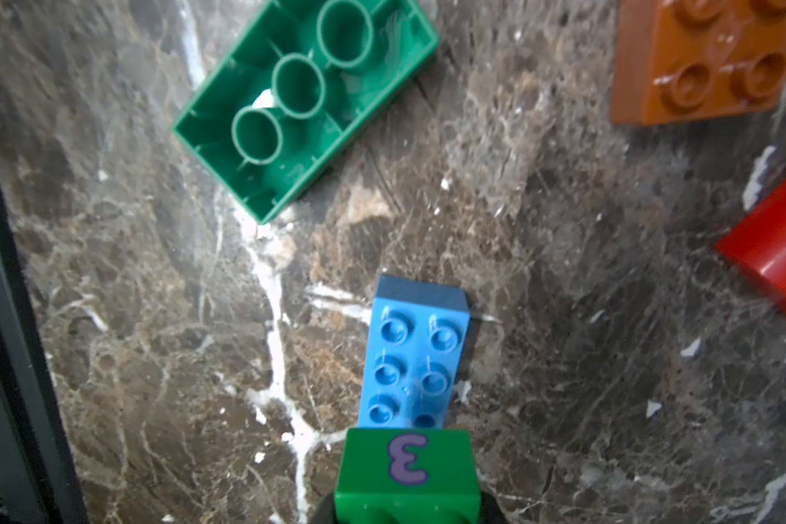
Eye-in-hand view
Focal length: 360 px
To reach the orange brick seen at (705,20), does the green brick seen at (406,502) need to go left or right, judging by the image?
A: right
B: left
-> A
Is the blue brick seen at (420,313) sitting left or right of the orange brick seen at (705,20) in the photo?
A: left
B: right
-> A
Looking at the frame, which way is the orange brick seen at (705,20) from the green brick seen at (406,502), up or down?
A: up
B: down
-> A
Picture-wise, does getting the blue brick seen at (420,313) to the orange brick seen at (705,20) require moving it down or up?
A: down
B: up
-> B
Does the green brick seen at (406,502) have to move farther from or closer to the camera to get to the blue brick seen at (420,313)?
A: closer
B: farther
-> B
